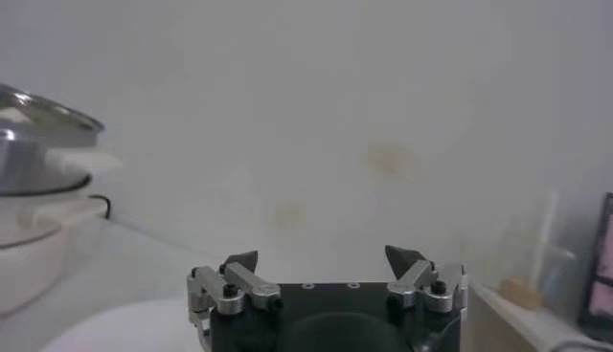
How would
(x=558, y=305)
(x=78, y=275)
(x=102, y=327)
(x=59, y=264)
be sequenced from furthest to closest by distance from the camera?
(x=558, y=305) → (x=78, y=275) → (x=59, y=264) → (x=102, y=327)

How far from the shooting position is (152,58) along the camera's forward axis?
648 millimetres

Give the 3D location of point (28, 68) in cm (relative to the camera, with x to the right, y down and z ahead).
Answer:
(-59.0, -23.9, 65.7)

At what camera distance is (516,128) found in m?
0.63

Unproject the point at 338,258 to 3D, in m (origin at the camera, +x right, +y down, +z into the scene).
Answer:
(0.063, 0.163, 0.668)

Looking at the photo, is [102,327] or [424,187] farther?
[424,187]

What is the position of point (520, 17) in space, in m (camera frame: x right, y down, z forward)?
(0.413, -0.320, 0.609)

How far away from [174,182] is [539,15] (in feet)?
2.62

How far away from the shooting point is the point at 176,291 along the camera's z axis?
1.669 feet

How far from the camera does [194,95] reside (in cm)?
65.2

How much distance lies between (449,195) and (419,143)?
0.415ft

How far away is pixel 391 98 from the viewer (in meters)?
0.63

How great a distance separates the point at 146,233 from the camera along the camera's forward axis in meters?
0.66

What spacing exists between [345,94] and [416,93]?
141 mm

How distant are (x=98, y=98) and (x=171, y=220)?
302mm

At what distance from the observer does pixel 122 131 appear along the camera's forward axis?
0.66m

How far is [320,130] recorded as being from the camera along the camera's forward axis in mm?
640

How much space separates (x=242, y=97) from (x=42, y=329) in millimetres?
473

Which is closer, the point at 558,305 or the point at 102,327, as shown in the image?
the point at 102,327

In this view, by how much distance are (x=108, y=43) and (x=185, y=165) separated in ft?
0.99

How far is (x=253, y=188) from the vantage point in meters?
0.66

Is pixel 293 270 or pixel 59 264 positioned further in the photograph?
pixel 293 270

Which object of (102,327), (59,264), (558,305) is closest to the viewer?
(102,327)
